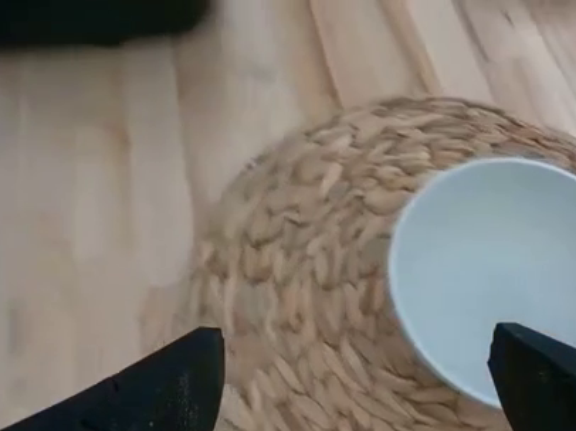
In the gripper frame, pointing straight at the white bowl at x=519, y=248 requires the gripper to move down.
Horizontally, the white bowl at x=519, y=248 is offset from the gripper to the right.
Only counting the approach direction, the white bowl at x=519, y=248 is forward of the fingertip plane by 195 millimetres.
